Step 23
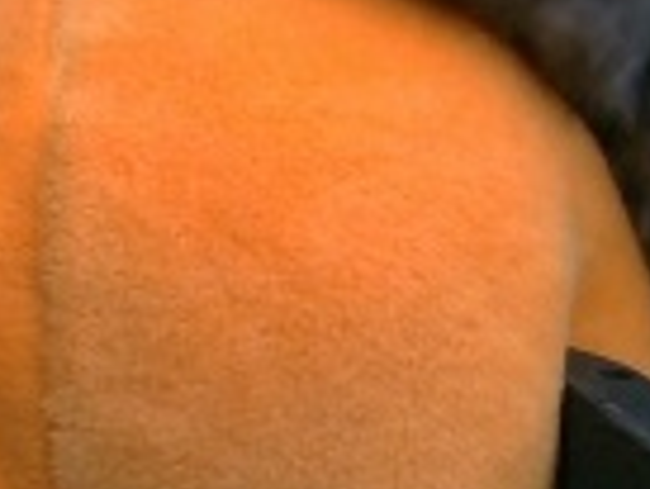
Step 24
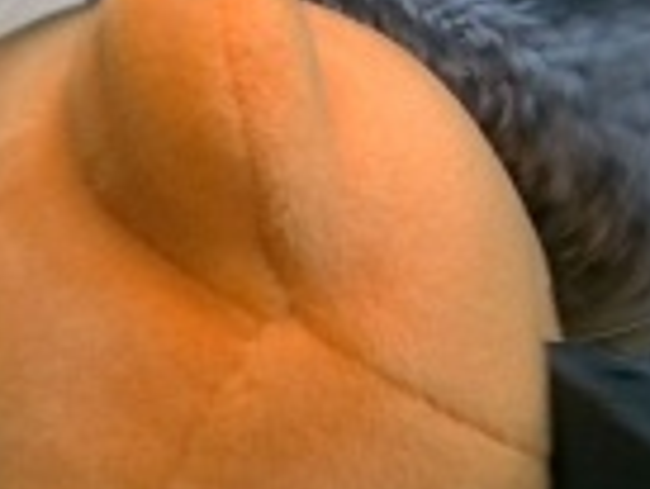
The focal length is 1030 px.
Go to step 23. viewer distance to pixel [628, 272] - 0.099 meters
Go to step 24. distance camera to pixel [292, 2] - 0.086 meters
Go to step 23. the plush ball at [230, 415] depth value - 0.077 meters
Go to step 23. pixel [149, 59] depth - 0.083 meters
